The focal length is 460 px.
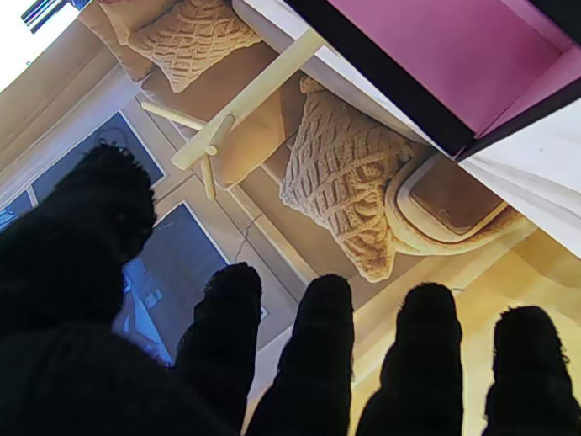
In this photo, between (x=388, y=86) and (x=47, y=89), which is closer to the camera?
(x=388, y=86)

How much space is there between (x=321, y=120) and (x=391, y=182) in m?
0.138

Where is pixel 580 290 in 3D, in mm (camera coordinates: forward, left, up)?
(469, -286, -71)

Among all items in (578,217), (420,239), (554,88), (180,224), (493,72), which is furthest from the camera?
(180,224)

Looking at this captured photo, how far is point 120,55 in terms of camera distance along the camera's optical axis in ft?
2.864

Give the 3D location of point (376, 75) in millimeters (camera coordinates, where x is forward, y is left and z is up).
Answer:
(223, -41, 69)

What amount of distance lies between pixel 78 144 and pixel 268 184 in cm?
40.6

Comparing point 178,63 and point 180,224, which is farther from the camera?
point 178,63

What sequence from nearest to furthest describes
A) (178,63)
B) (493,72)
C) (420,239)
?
(493,72) → (420,239) → (178,63)

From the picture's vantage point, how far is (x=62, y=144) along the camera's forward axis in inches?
32.45

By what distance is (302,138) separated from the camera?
64.1cm

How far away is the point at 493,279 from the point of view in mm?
497

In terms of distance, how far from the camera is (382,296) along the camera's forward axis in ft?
1.708

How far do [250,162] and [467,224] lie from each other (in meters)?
0.297

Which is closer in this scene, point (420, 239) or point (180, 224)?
point (420, 239)

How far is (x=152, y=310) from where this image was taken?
608 mm

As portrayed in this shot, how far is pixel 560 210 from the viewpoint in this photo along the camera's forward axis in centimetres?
35.9

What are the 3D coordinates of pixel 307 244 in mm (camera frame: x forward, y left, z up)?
(576, -20, -32)

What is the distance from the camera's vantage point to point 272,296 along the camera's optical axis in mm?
562

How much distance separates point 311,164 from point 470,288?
24.8 centimetres

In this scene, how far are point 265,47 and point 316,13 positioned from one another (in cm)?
55.8

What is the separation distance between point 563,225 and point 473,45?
0.723ft

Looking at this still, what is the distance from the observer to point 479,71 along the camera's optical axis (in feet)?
0.721
